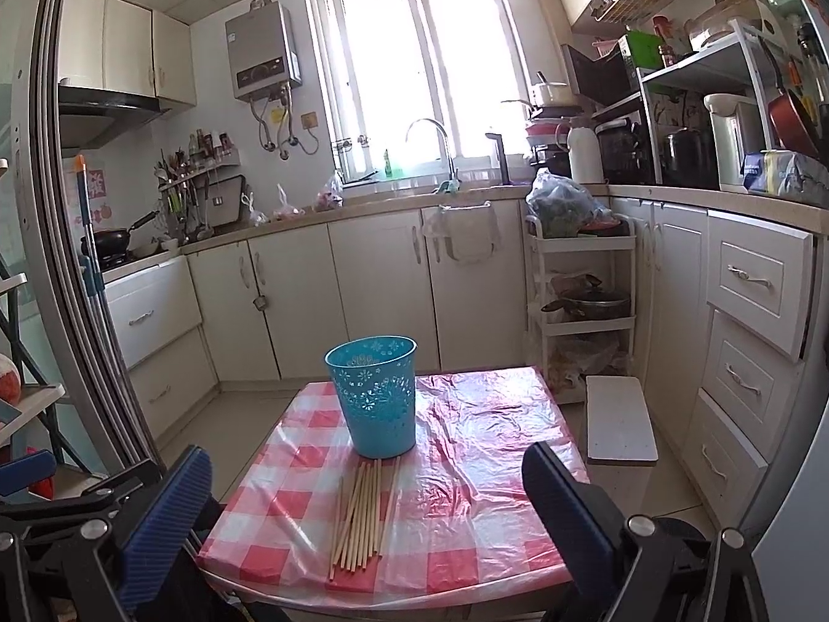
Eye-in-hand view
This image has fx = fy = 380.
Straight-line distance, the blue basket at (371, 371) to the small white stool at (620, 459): 570 mm.
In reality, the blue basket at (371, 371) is 108 mm wide.
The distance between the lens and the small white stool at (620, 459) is 628 mm.
